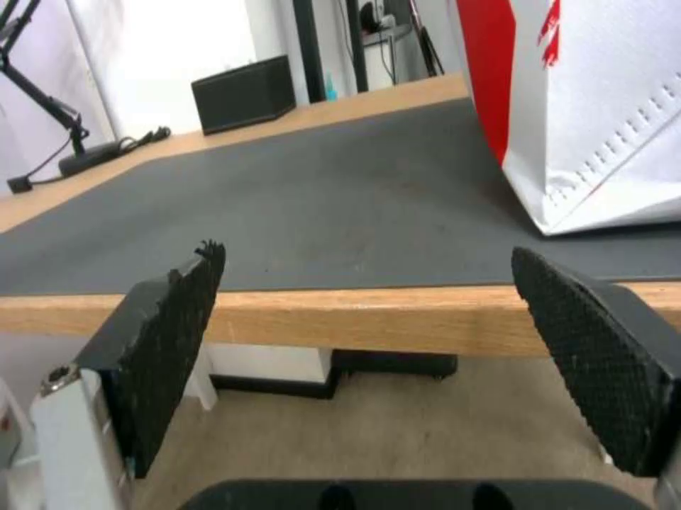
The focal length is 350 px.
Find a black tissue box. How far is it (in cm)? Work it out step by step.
Position in the image: (245, 93)
Edge pixels: (197, 108), (292, 83)
Size in the image = sqrt((292 - 197)^2 + (108 - 83)^2) = 98 px
Real size: about 22.8 cm
Depth = focal length * real size / size in the image = 350 * 22.8 / 98 = 81.4 cm
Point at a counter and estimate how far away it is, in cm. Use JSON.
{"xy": [340, 319], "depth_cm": 21.9}
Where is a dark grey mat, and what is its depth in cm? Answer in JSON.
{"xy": [319, 206], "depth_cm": 33.5}
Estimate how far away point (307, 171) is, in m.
0.43
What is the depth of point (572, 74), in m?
0.18
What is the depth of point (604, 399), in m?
0.08
